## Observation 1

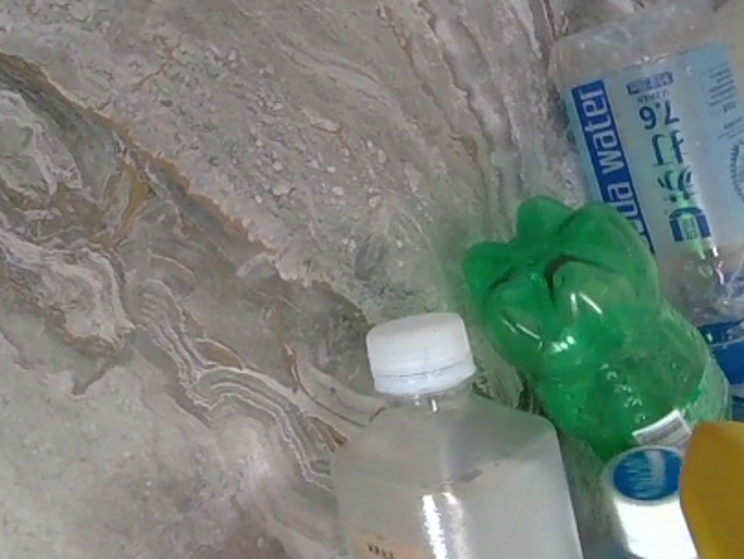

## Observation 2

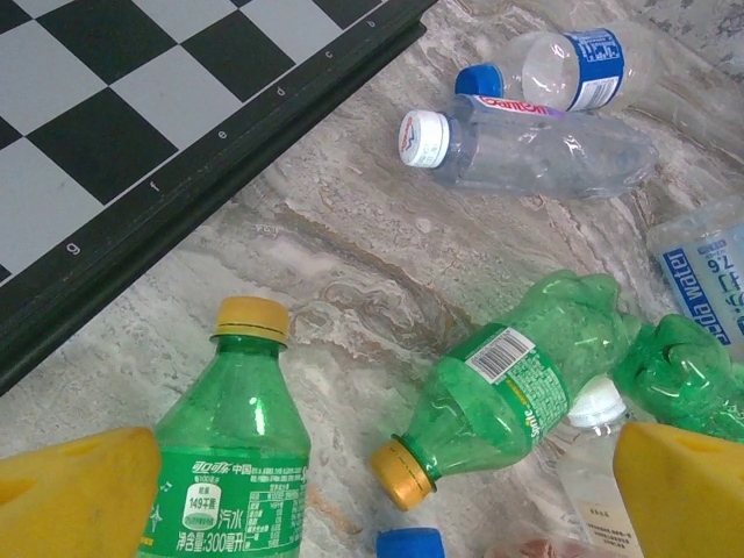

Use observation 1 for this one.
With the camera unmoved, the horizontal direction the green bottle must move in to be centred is left.
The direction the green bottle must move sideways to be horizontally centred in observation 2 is right.
